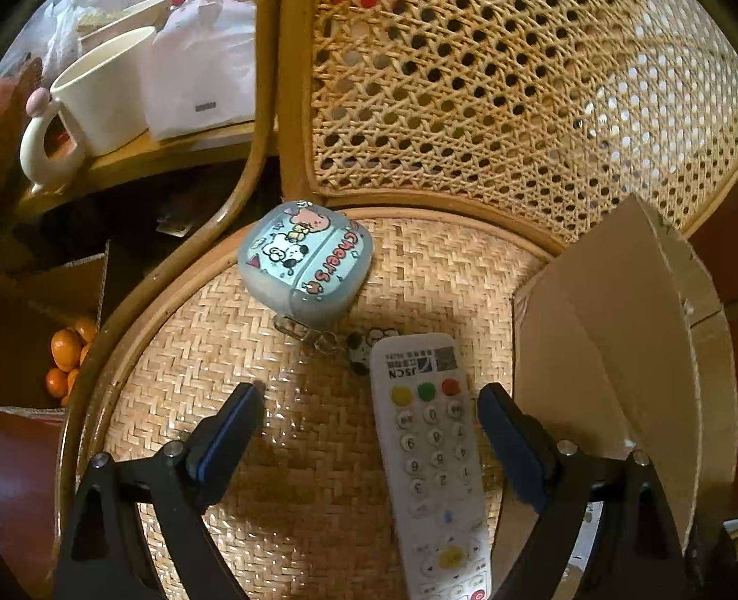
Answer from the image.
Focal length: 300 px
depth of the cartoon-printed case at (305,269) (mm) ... 124
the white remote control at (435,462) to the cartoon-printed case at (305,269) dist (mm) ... 98
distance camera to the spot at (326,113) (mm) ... 120
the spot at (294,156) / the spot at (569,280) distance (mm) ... 154
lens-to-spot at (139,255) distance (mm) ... 331
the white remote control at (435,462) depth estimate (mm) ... 107
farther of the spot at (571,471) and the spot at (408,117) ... spot at (408,117)
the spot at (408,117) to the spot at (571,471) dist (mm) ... 162
